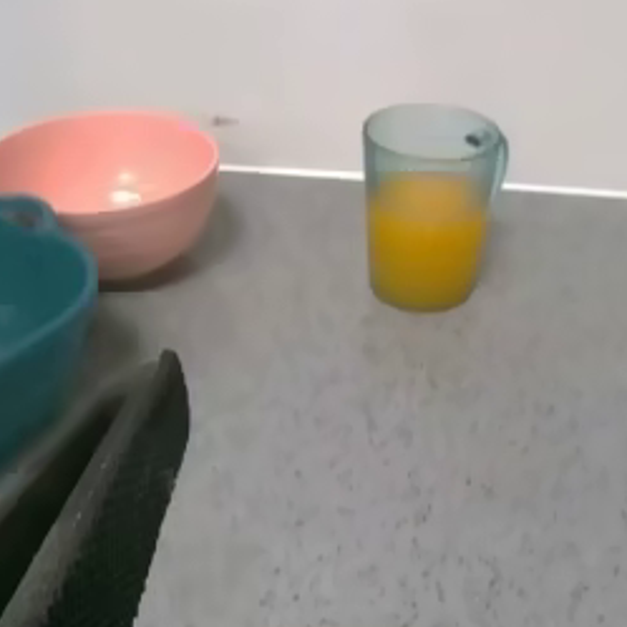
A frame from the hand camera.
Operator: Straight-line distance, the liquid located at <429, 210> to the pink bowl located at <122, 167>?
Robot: 0.245 metres.
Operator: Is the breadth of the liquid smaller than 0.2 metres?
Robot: Yes.
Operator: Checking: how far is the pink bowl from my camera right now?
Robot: 0.581 metres.
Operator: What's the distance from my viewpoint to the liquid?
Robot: 0.484 metres.
